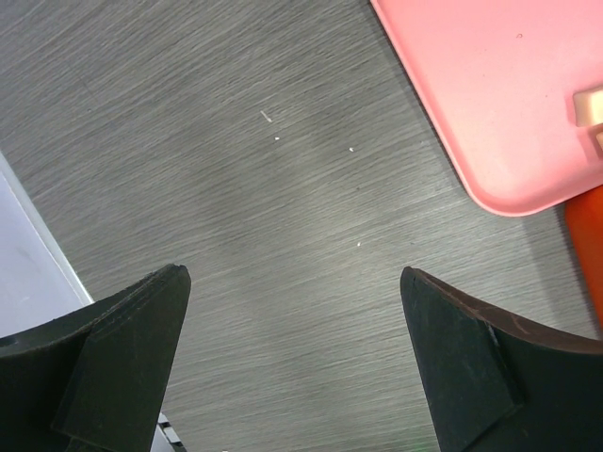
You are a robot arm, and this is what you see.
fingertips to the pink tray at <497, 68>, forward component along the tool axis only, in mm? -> ~141 mm
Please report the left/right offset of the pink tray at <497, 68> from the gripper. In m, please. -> right by 0.126 m
